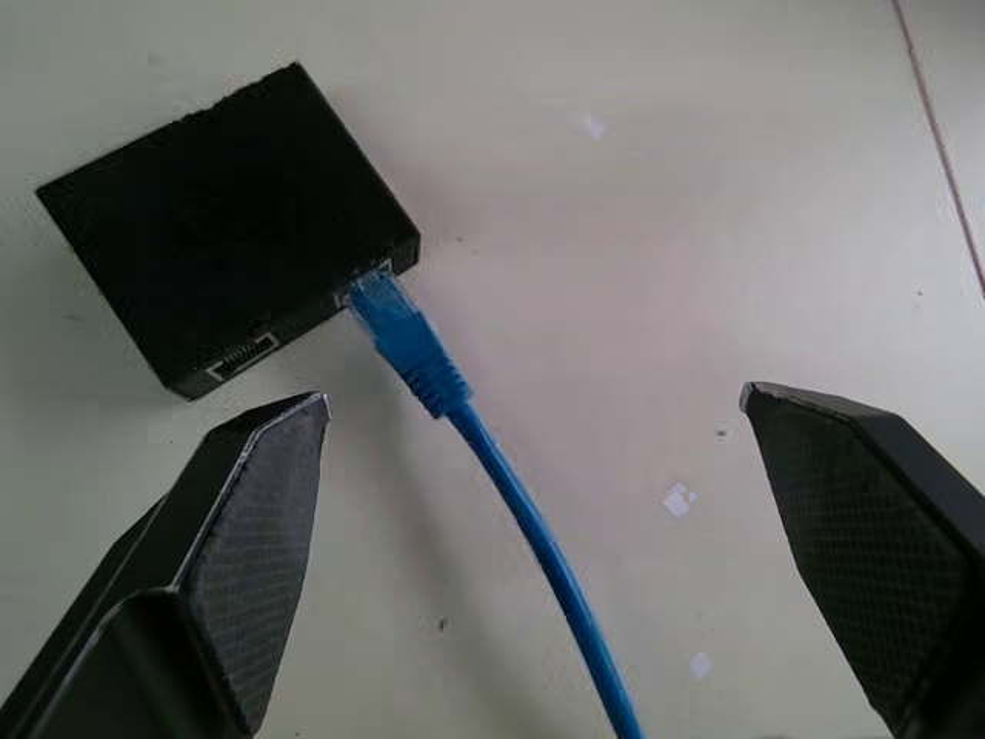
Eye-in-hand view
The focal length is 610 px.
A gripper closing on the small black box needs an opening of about 60 mm.
